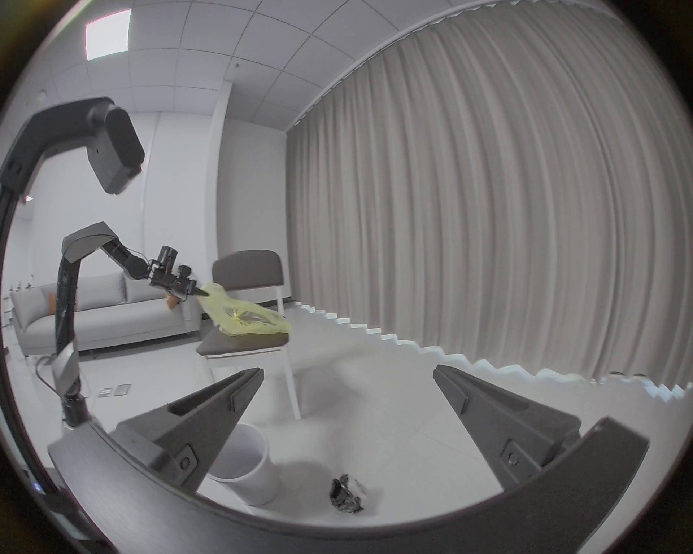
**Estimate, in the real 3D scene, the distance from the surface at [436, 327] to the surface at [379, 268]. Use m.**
Approximately 0.66 m

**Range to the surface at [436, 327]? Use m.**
Approximately 1.28 m

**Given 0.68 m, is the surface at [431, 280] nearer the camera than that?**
No

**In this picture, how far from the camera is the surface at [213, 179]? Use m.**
Approximately 1.52 m

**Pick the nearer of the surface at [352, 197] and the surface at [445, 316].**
The surface at [445, 316]

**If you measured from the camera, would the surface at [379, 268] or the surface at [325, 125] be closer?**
The surface at [379, 268]

